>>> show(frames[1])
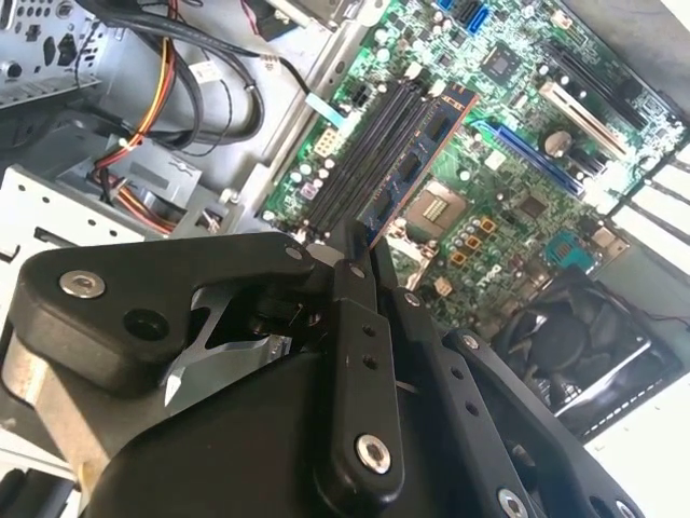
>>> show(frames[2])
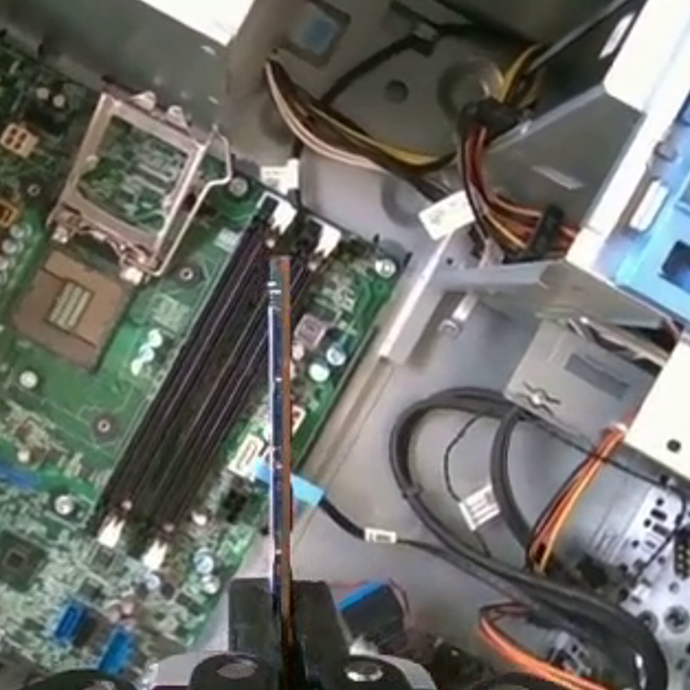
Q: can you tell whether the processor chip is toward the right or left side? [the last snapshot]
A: left
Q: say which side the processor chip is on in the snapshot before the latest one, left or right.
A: right
